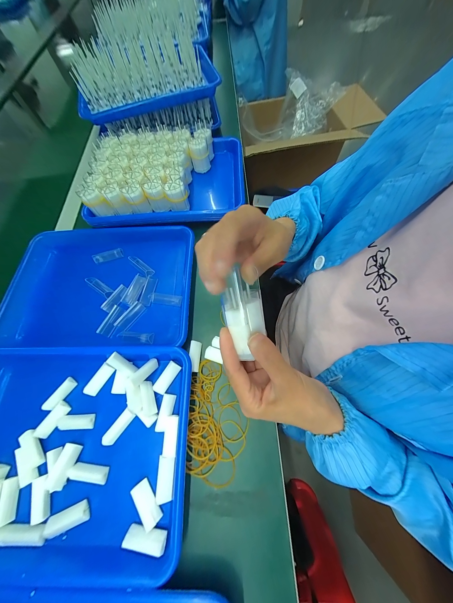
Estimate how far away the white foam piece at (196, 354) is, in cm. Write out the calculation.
Endpoints: (196, 341), (192, 372)
Actual span ≈ 5.0 cm
Span in the image = √((196 − 192)² + (372 − 341)²) = 31 px
Focal length ≈ 200 px
Distance from the camera = focal length × actual span / span in the image = 200 × 5.0 / 31 = 32.3 cm
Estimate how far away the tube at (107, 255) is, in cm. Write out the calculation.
Endpoints: (93, 260), (123, 252)
Actual span ≈ 6.2 cm
Span in the image = √((123 − 93)² + (260 − 252)²) = 31 px
Distance from the camera = focal length × actual span / span in the image = 200 × 6.2 / 31 = 40.0 cm
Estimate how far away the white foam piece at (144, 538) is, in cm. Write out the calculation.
Endpoints: (124, 536), (165, 545)
Actual span ≈ 4.8 cm
Span in the image = √((165 − 124)² + (545 − 536)²) = 42 px
Distance from the camera = focal length × actual span / span in the image = 200 × 4.8 / 42 = 22.9 cm
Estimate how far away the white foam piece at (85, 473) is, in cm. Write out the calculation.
Endpoints: (68, 470), (107, 477)
Actual span ≈ 5.2 cm
Span in the image = √((107 − 68)² + (477 − 470)²) = 40 px
Distance from the camera = focal length × actual span / span in the image = 200 × 5.2 / 40 = 26.0 cm
